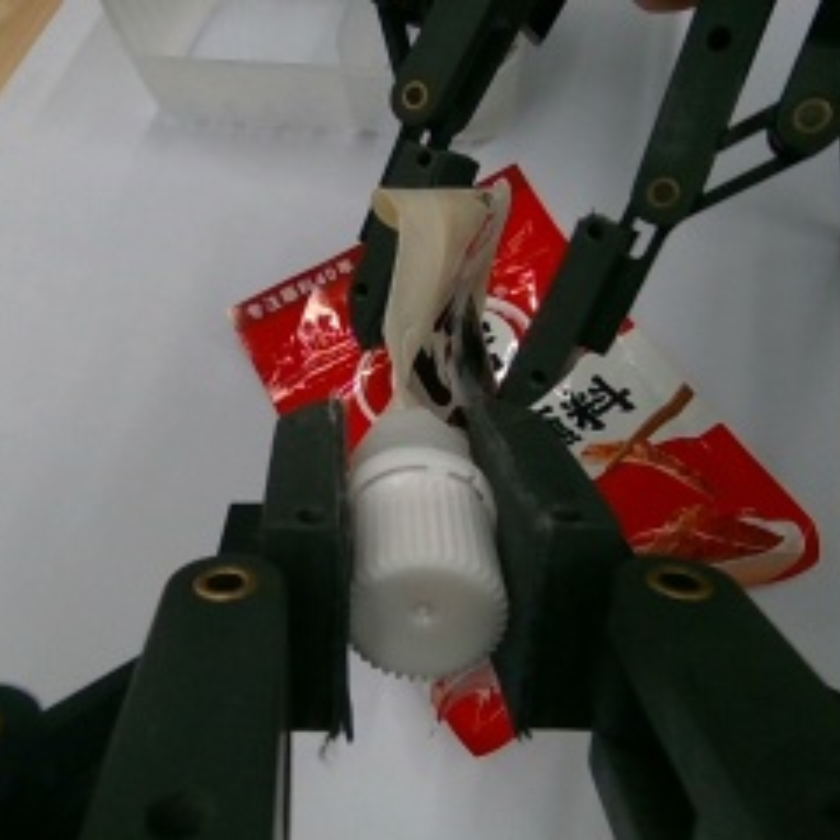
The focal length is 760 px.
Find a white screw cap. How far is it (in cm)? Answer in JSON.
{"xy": [425, 582], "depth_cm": 8.3}
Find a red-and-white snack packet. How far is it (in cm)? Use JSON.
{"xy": [705, 509], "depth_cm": 26.8}
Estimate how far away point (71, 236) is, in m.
0.423
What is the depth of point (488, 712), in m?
0.255
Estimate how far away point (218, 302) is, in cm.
38.3
